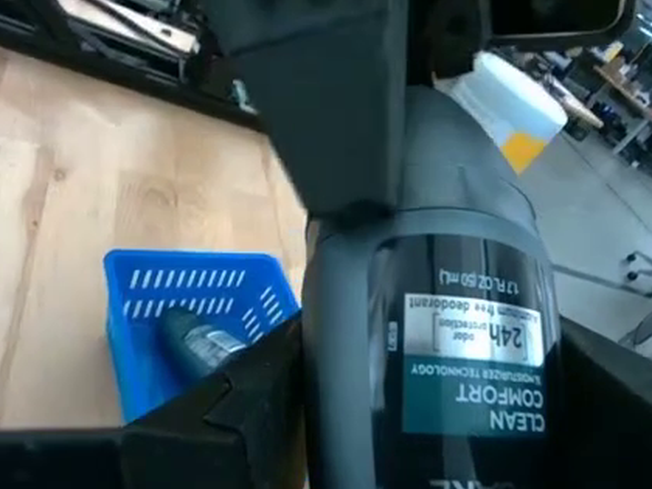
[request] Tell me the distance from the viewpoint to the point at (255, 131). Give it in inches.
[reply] 22.9 inches
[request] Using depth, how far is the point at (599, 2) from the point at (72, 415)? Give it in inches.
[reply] 12.0 inches
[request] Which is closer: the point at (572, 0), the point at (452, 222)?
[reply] the point at (452, 222)
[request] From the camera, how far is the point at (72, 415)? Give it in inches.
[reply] 11.1 inches
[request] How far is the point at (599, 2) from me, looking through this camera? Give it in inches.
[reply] 5.5 inches
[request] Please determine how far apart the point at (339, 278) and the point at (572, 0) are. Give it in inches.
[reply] 4.8 inches
